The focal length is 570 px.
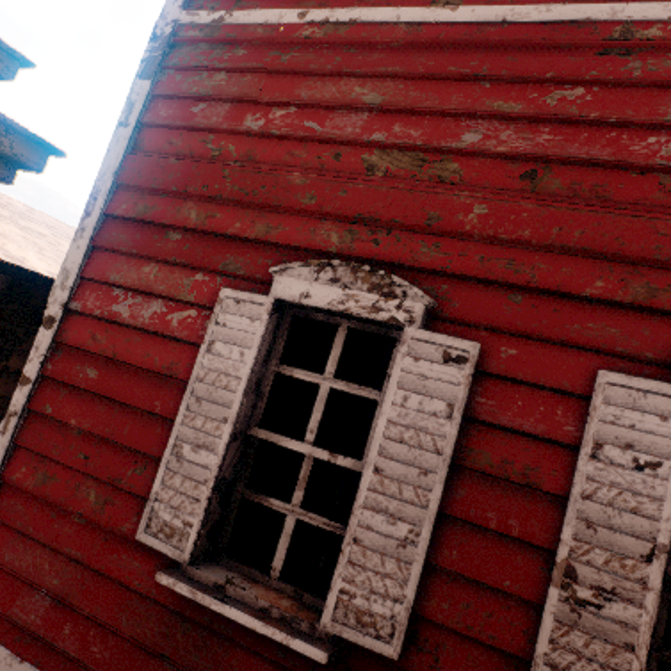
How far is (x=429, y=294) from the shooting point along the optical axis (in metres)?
2.73

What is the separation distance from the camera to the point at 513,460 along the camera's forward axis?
2380 millimetres

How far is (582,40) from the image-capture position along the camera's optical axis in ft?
8.75

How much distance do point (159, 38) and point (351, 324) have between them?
2.59 meters

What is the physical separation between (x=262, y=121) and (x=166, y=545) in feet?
7.88

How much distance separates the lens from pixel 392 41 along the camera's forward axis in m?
3.18

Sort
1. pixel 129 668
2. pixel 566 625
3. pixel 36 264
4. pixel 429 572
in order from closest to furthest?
pixel 566 625, pixel 429 572, pixel 129 668, pixel 36 264

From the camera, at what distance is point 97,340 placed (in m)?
3.60

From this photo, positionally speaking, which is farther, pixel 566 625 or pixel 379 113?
pixel 379 113

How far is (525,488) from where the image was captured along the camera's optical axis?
2.34 metres

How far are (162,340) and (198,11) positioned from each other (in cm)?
227

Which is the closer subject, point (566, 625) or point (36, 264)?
point (566, 625)

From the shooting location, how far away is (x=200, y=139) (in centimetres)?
366

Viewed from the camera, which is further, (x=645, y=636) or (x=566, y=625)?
(x=566, y=625)

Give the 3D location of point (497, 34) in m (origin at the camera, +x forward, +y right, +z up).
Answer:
(2.89, 0.87, 1.59)

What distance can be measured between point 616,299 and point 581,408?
0.49 metres

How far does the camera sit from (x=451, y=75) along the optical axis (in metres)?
2.95

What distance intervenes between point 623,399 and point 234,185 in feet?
7.94

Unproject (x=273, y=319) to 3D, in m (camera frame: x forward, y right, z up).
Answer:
(3.04, -0.30, 0.09)

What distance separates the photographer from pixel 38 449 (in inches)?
141

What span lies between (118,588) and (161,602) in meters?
0.30

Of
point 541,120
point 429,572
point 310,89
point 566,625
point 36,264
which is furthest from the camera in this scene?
point 36,264

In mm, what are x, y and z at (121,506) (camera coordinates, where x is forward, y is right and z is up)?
(3236, -1118, -913)
